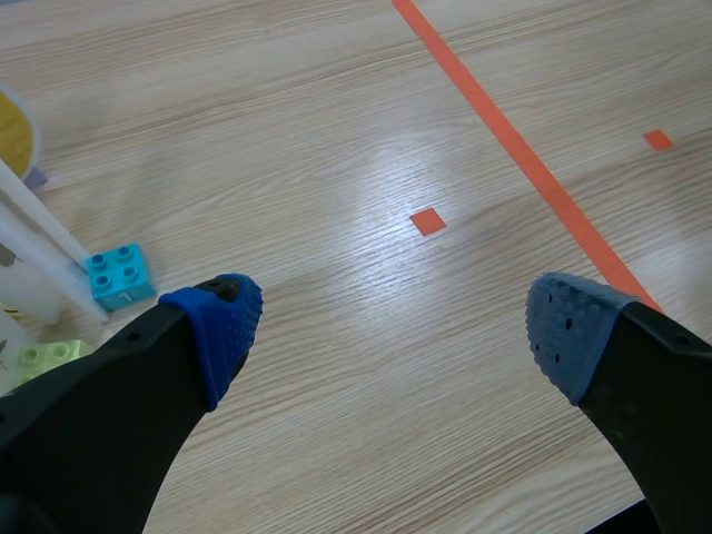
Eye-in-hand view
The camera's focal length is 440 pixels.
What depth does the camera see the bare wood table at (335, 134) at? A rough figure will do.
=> Around 36 centimeters
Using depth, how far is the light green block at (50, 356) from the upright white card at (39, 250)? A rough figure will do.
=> Around 6 centimeters
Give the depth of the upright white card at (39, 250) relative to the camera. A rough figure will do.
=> Around 22 centimeters
